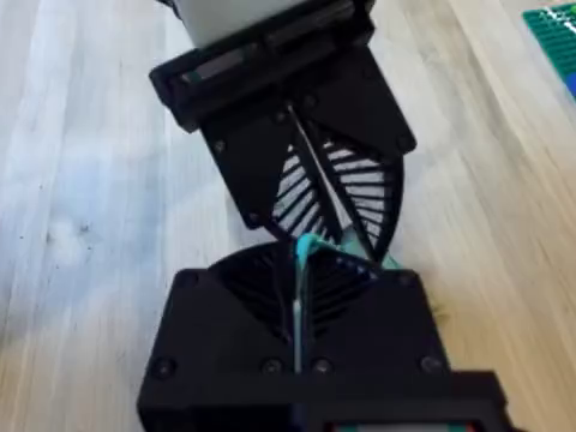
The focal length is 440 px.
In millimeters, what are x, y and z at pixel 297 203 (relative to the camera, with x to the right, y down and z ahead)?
(4, -6, 206)

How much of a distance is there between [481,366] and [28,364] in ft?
0.937

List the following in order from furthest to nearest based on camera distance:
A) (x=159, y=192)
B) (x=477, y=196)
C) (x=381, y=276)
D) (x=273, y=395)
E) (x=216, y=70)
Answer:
(x=159, y=192), (x=477, y=196), (x=216, y=70), (x=381, y=276), (x=273, y=395)

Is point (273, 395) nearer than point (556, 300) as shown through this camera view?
Yes

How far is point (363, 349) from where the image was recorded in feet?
0.396

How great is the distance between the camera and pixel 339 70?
7.54 inches

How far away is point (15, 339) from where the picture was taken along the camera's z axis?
0.297 m

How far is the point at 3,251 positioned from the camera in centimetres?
32.9

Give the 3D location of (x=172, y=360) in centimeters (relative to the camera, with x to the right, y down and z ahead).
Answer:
(-3.1, 3.9, 11.9)

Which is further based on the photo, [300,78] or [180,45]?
[180,45]

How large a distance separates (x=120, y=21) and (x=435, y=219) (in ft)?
1.195

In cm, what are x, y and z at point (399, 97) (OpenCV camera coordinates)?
(9.3, -9.9, 36.7)

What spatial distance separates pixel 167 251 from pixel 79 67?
0.223 metres

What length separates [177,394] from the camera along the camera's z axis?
0.104 metres

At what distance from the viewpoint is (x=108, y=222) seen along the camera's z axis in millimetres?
333

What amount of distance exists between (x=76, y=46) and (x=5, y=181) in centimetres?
15.8

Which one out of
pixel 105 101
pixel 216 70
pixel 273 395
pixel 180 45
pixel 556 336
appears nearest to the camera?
pixel 273 395

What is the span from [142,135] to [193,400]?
30.8 cm

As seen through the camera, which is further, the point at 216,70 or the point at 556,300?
the point at 556,300

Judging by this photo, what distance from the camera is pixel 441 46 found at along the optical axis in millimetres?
391

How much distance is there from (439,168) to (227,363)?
0.854ft

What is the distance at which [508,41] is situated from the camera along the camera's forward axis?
0.387m

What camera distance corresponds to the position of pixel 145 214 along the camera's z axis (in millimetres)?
334
